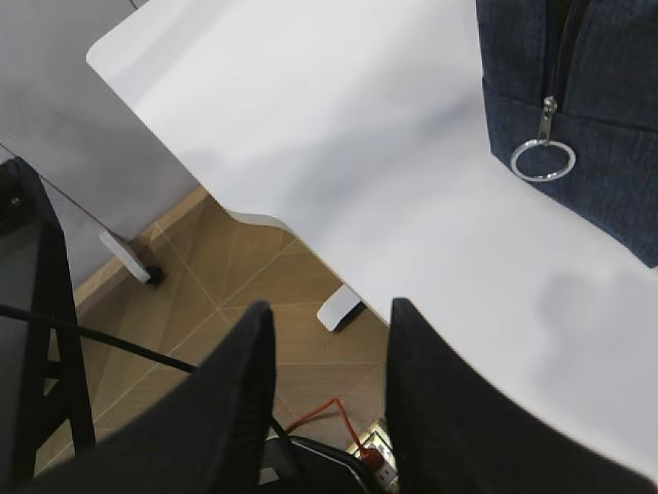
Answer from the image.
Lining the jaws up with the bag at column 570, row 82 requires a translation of 10.8 centimeters to the right and 3.9 centimeters up.
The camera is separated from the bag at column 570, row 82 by 22.1 centimeters.
